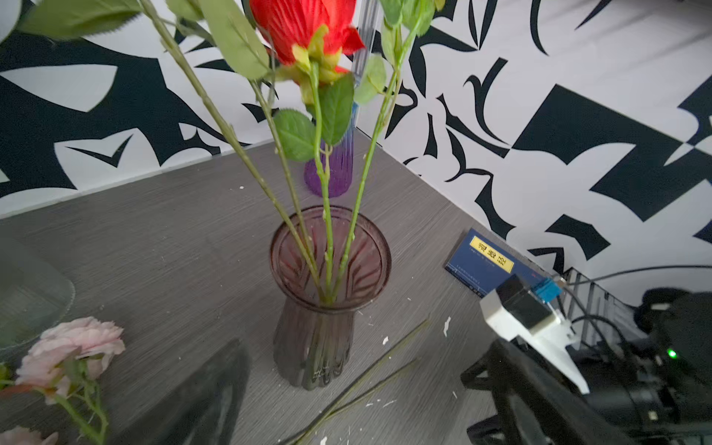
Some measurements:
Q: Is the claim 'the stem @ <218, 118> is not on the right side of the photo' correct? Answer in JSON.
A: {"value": "yes"}
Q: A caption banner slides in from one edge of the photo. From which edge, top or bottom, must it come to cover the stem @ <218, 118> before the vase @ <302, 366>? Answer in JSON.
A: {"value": "top"}
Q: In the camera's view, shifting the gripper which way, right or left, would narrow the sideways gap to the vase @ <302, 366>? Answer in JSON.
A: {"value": "left"}
